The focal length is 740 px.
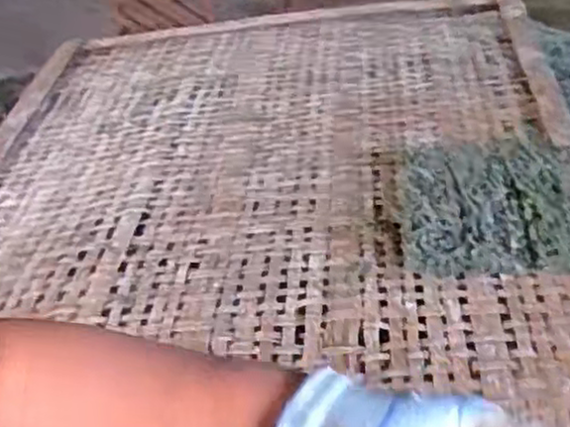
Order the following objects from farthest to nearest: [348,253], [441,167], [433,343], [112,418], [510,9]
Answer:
[510,9], [441,167], [348,253], [433,343], [112,418]

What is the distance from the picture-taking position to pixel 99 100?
1174 mm

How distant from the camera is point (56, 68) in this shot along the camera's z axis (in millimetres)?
1298

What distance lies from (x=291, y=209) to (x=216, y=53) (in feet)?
1.673

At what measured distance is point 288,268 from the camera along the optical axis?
2.372ft

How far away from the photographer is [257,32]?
1282 millimetres

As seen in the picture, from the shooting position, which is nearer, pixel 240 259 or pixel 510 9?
pixel 240 259

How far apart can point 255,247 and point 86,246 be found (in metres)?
0.199

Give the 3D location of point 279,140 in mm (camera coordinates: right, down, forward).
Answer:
(-7, -93, 959)

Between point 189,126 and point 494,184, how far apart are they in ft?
1.497

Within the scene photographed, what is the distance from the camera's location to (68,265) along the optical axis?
812mm

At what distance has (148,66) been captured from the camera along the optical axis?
1239 mm

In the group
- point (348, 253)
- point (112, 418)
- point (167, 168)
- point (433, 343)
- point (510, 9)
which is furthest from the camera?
point (510, 9)

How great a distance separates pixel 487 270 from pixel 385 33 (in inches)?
25.20

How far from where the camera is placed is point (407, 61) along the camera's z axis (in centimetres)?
108.6

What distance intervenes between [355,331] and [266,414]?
0.951 ft

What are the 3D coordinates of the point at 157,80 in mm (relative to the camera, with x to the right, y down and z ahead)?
(-199, -206, 1194)

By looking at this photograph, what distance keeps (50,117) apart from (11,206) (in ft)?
0.735

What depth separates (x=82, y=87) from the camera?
1236 mm

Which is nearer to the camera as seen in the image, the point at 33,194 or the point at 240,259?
the point at 240,259

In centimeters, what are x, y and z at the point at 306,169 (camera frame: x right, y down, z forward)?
(2.7, -5.1, 88.9)

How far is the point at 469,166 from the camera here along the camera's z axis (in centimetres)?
79.9

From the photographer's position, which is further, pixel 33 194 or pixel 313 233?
pixel 33 194
